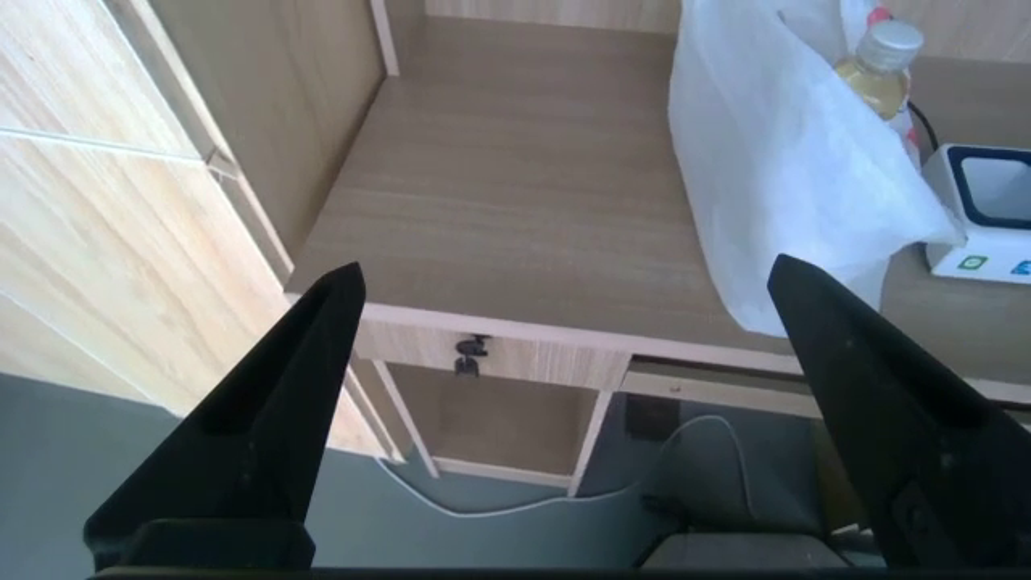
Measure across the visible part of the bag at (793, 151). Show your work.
Physical span ≈ 19.1 cm
Edge pixels: (686, 182), (909, 118)
Span in the image = √((909 − 686)² + (182 − 118)²) = 232 px
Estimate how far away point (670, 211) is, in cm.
51.2
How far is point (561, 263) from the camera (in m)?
0.47
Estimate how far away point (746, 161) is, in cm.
36.4
